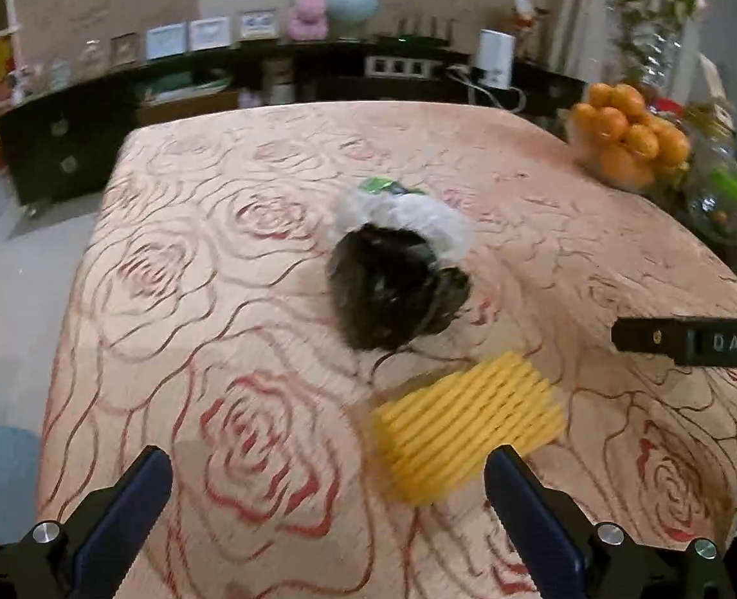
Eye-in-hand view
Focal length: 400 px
viewer distance to the spot at pixel (314, 1) - 1042 mm
the spot at pixel (513, 468) depth (from camera) - 93 mm
camera depth of the spot at pixel (405, 303) - 184 mm
spatial distance the spot at pixel (606, 215) to the spot at pixel (314, 1) - 1189 mm
the spot at pixel (573, 60) depth estimate - 1592 mm
range the spot at pixel (513, 468) to the spot at pixel (171, 451) - 134 mm
camera-to-spot at pixel (606, 215) distance - 381 mm
the spot at pixel (171, 451) distance from viewpoint - 145 mm
